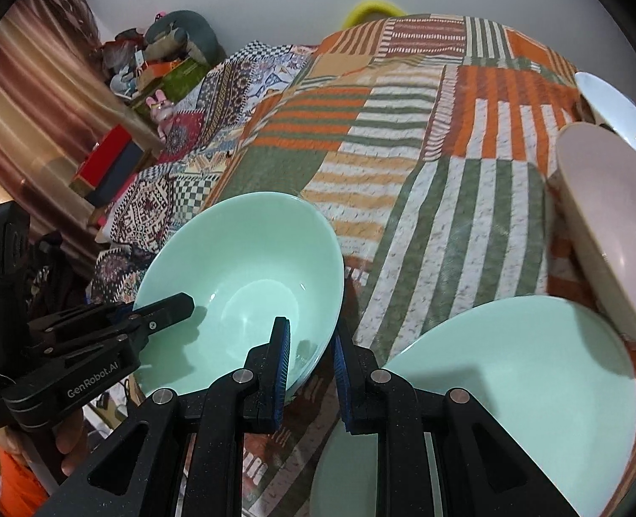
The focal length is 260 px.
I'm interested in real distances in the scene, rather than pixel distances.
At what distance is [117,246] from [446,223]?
766 millimetres

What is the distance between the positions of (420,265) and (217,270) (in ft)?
0.468

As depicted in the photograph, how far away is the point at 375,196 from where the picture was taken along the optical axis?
0.595 ft

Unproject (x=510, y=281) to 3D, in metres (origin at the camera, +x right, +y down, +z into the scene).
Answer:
(0.105, 0.012, 0.114)

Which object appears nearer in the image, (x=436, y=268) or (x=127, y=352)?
(x=127, y=352)

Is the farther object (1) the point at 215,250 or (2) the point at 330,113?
(2) the point at 330,113

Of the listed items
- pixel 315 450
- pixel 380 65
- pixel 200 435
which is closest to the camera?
pixel 200 435

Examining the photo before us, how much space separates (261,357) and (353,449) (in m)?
0.064

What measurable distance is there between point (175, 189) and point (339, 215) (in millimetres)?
505

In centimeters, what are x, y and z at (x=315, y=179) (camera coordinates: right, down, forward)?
(-0.2, -6.8, 21.9)

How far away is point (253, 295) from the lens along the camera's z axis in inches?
7.23

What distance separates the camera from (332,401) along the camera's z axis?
0.134m

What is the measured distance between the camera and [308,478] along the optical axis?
10.8 cm

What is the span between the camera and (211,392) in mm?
67

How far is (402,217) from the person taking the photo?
16.2cm

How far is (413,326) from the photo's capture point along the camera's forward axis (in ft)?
0.435

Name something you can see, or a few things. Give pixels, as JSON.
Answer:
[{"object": "mint plate", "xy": [524, 389]}]

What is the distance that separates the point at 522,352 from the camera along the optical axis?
0.308 feet
